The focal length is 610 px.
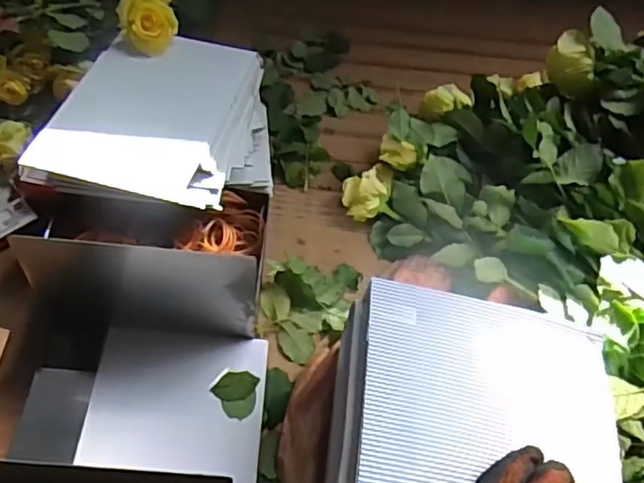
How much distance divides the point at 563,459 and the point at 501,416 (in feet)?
0.171

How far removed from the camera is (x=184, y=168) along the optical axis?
1.840 feet

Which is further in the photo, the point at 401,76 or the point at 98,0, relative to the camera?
the point at 401,76

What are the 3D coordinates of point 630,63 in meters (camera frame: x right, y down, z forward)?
(0.369, -0.214, 0.743)

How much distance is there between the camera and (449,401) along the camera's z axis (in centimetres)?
45.9

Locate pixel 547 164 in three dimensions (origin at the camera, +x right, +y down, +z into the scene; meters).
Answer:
(0.246, -0.084, 0.676)

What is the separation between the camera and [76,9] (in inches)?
27.51

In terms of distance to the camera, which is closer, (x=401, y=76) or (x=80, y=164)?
(x=80, y=164)

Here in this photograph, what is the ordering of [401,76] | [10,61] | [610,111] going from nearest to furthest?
[10,61], [610,111], [401,76]

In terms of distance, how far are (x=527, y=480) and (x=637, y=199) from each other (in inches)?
14.90

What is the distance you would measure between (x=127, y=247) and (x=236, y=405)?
0.186m

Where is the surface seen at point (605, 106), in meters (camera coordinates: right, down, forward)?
(0.339, -0.162, 0.739)

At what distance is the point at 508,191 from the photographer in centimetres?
66.9

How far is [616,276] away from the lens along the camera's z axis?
2.007 feet

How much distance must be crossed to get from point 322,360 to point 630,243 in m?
0.337

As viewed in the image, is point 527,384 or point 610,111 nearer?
point 527,384

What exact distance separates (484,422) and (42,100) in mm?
594

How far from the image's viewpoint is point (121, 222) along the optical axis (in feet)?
1.884

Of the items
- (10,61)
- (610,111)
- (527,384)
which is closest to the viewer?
(527,384)

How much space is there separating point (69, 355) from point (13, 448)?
0.091 metres

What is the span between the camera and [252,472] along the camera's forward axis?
1.746ft

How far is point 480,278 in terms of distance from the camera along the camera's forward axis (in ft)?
2.162

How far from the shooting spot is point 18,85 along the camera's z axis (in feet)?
2.208
